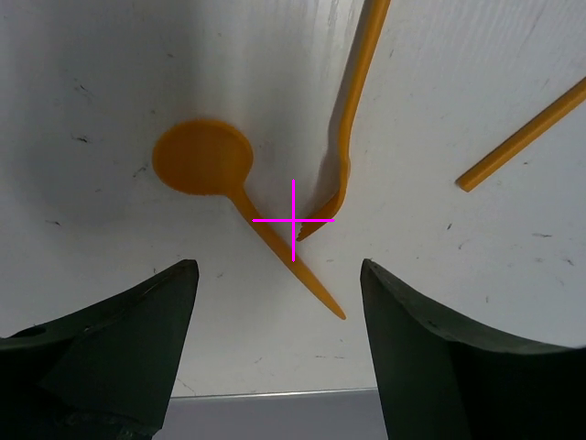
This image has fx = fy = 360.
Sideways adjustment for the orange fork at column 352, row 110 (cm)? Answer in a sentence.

The horizontal offset in the image from the tool tip to the orange fork at column 352, row 110 is 3.2 cm right.

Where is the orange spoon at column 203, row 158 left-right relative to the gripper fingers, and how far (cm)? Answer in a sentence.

The sideways correction needed to align the end effector with the orange spoon at column 203, row 158 is 3.3 cm left.

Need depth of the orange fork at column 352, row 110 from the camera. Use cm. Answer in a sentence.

From the lens, the orange fork at column 352, row 110 is about 15.7 cm away.

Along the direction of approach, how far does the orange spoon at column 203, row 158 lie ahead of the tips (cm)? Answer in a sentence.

Counting only the direction the gripper points, the orange spoon at column 203, row 158 is ahead of the jaw tips by 4.0 cm.

